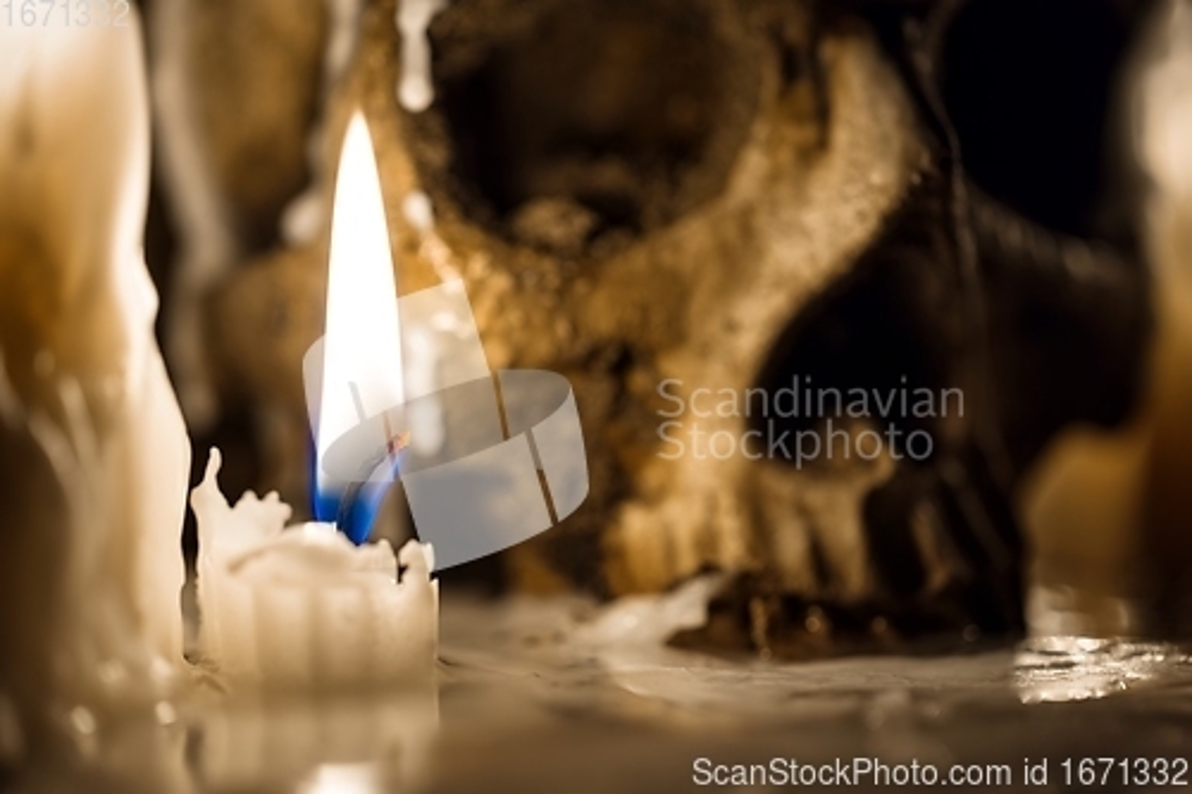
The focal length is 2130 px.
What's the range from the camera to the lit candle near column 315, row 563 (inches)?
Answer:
6.9 inches
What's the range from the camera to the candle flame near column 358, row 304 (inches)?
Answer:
7.7 inches
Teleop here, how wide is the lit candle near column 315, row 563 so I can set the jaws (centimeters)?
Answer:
1.9 centimeters
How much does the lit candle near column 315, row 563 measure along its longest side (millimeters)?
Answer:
47 millimeters
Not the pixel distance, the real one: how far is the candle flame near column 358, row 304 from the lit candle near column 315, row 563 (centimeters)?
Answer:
3.0 centimeters
